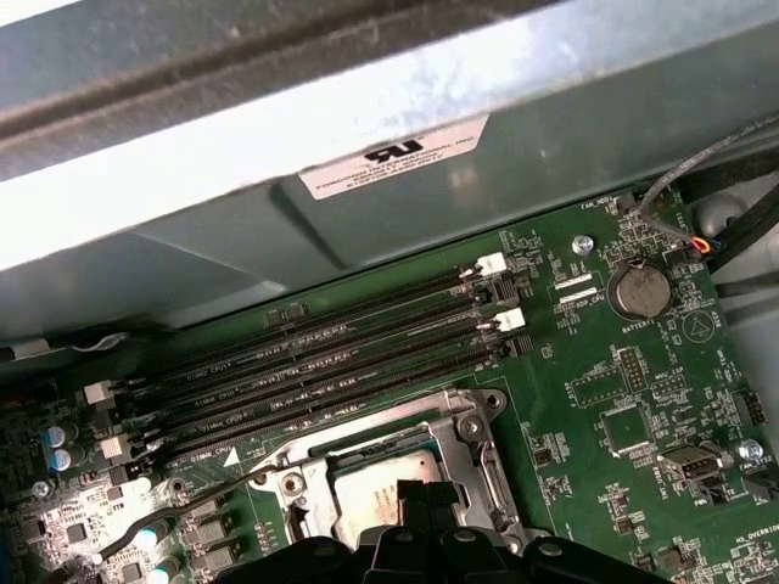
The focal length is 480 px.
the coin battery_width = 2 centimetres
farthest of the white label and the triangle-in-circle sign = the triangle-in-circle sign
the coin battery camera distance = 18 centimetres
